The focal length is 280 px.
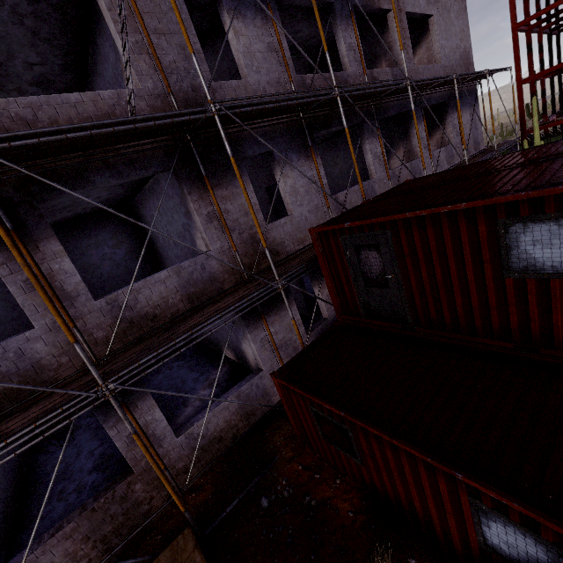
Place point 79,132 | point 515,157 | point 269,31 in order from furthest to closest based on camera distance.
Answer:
point 269,31
point 515,157
point 79,132

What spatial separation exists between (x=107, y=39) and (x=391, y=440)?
1122 cm

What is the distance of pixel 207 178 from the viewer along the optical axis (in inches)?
283

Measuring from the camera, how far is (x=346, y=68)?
10.7 m

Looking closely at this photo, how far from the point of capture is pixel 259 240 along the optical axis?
849cm

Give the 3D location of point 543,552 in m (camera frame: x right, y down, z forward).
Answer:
(2.73, 2.82, 2.94)

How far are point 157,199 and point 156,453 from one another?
26.2 ft

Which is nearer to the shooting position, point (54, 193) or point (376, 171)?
point (54, 193)

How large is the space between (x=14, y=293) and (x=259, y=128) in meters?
7.17

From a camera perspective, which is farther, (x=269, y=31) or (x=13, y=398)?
(x=269, y=31)

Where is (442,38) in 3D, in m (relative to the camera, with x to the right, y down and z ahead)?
(8.51, -12.83, 14.84)

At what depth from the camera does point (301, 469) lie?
634cm

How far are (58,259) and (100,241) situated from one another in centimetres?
818

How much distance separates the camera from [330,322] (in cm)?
1043

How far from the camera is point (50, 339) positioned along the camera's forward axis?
222 inches

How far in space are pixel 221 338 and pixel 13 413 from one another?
7406 millimetres

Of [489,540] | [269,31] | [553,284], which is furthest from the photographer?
[269,31]

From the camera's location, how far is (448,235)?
4.66 m

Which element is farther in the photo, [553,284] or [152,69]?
[152,69]

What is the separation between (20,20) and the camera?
22.6ft

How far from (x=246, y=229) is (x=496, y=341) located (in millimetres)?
6340

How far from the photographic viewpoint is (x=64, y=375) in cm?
579

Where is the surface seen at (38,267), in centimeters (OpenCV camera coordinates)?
(-458, -26, 530)
